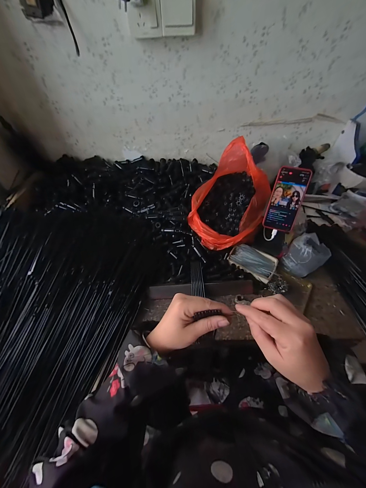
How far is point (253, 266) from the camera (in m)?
0.524
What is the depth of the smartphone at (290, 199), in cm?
48.9
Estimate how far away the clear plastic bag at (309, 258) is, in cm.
52.7
